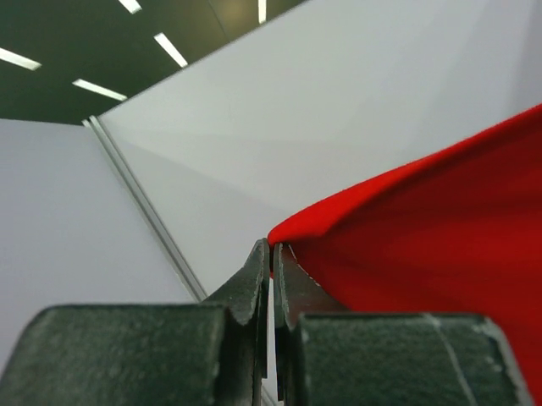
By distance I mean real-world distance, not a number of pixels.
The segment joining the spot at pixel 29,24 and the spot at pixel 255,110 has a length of 2033 mm.
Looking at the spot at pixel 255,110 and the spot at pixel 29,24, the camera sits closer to the spot at pixel 255,110.
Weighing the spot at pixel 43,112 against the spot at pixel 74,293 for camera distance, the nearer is the spot at pixel 74,293.
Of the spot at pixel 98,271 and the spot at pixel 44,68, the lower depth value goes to the spot at pixel 98,271.
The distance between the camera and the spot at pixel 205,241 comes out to 854 mm.
